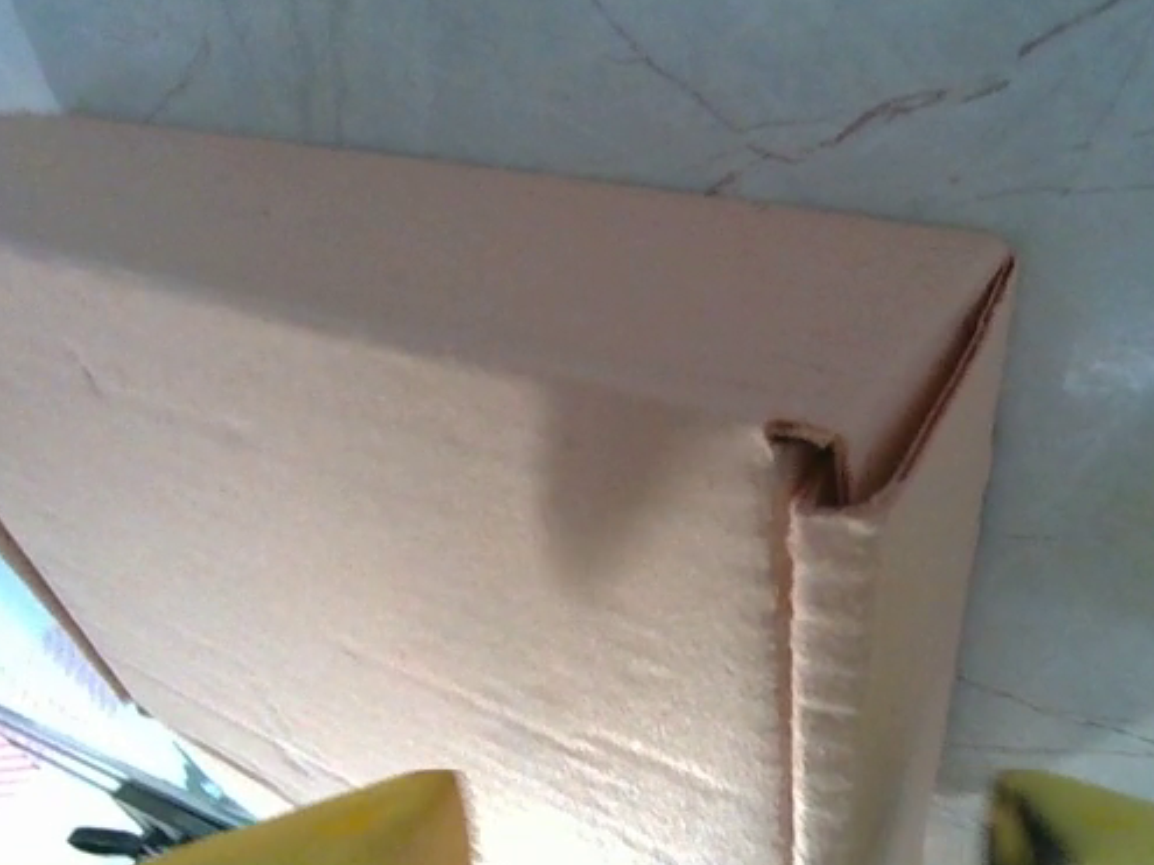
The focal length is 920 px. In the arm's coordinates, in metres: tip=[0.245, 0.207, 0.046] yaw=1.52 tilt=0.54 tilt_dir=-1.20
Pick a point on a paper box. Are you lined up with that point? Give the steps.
Paper box: at (565, 493)
Where the gripper would land: (730, 813)
Gap right in the image ≈ -0.014 m
Gap up in the image ≈ 0.038 m
Image right, in the arm's axes = (cos(yaw), sin(yaw)) = (cos(1.52), sin(1.52)) = (0.051, 0.999)
Image up, in the arm's axes = (-sin(yaw), cos(yaw)) = (-0.999, 0.051)
Move = gap right * image right + gap up * image up = -0.014 * (0.051, 0.999) + 0.038 * (-0.999, 0.051) = (-0.039, -0.012) m
Target = tip + move = (0.245, 0.207) + (-0.039, -0.012) = (0.206, 0.195) m
Distance to move = sqrt((-0.039)^2 + (-0.012)^2) = 0.041 m
Lined up (within 0.02 m)? 0.041 >= 0.02, so no
